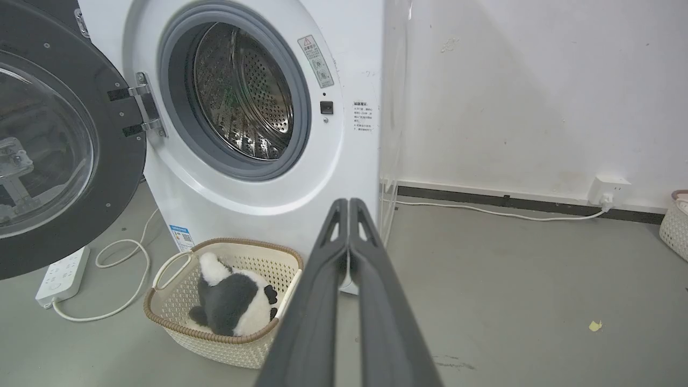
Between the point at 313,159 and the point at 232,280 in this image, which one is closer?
the point at 313,159

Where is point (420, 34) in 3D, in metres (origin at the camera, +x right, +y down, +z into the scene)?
(0.238, -0.472, 0.793)

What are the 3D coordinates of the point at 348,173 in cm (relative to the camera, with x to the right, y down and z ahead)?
(1.2, -3.0, 48.4)

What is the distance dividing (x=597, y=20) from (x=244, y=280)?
3.626 ft

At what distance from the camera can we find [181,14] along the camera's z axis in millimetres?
457

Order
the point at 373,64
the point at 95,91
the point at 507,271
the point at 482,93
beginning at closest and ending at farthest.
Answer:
the point at 373,64 → the point at 95,91 → the point at 507,271 → the point at 482,93

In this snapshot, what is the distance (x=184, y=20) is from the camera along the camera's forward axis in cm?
45.7

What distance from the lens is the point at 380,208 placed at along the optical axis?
53.7cm

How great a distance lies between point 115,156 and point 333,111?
1.509 ft

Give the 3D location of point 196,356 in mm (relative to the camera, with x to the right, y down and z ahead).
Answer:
(-319, 367, 568)

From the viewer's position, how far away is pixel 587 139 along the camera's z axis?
80.0 centimetres

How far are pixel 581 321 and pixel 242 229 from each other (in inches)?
32.90

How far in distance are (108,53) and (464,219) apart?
3.543 ft

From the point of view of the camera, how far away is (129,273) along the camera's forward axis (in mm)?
789

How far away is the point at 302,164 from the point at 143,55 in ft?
1.280

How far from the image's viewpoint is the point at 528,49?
73.6cm

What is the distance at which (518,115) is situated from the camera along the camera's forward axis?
82.4 cm

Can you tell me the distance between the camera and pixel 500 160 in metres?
0.907

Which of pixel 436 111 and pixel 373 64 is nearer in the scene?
pixel 373 64

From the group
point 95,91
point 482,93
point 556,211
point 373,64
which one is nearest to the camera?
point 373,64

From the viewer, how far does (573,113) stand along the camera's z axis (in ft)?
2.555

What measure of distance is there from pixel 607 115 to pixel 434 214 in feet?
1.943
